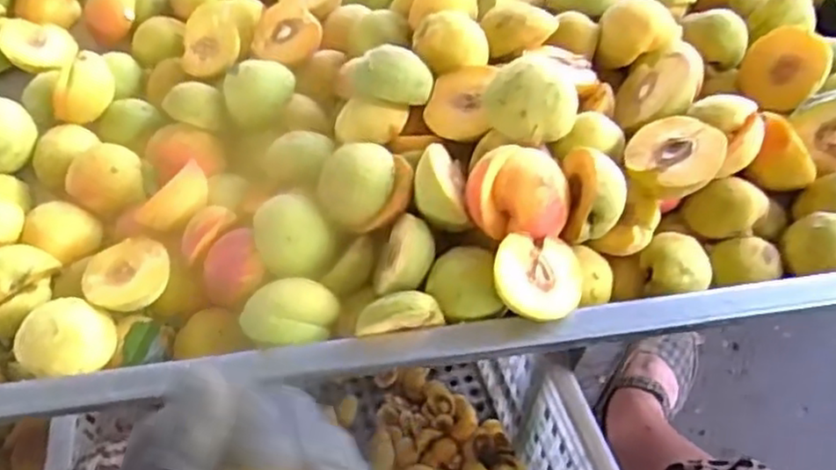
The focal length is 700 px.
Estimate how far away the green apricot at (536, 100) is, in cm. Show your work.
Opposite edges: (482, 99), (578, 99)
Real size: about 6.7 cm
Apparent size = 578 - 482 = 96 px
Distance = focal length * real size / apparent size = 700 * 6.7 / 96 = 48.9 cm
